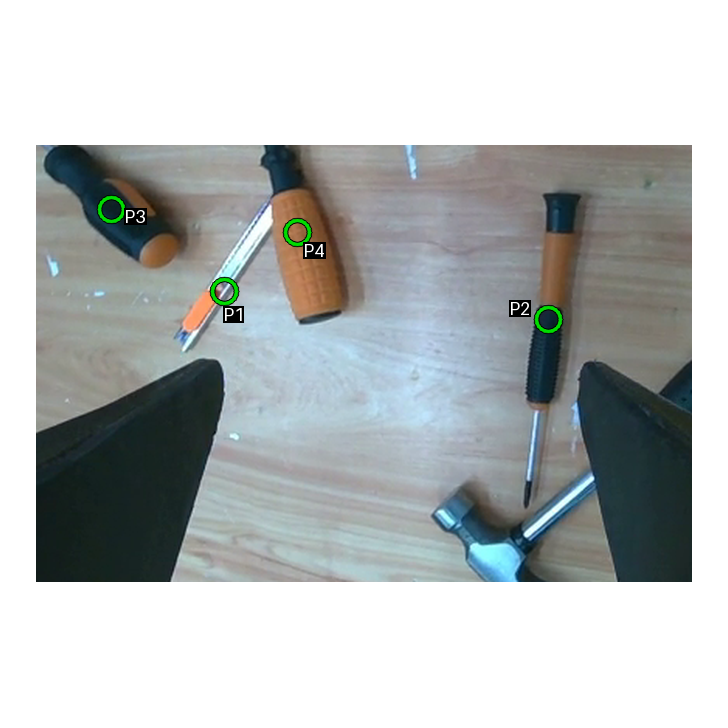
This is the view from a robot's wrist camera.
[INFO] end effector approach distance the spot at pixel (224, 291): 13 centimeters
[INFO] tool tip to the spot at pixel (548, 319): 12 centimeters
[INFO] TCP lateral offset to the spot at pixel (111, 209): 16 centimeters to the left
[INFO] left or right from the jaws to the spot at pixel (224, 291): left
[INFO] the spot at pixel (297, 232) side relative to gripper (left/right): left
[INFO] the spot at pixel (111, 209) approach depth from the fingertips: 16 centimeters
